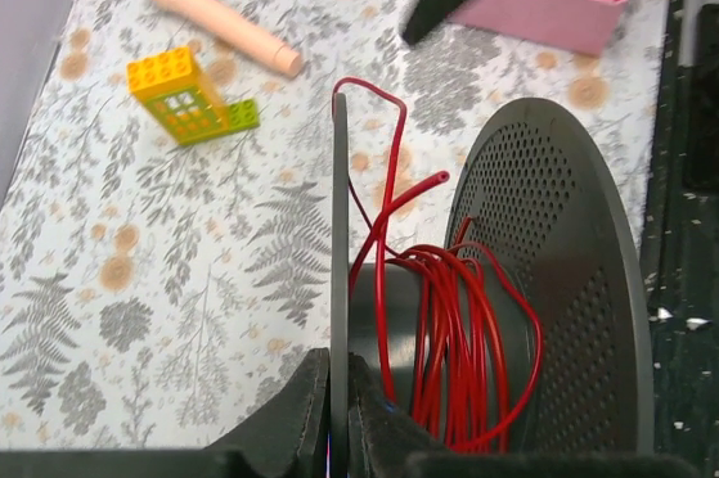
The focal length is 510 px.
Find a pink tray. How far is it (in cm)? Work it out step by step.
Location: (567, 19)
Edge pixels: (458, 23), (616, 23)
Size in the image = 616 − 458 = 158 px
Physical size ≈ 15.8 cm
Distance from the camera = focal length × physical size ÷ size in the image = 510 × 15.8 ÷ 158 = 51.0 cm
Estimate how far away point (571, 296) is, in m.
0.135
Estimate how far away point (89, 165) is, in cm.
59.4
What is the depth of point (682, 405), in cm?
43.3
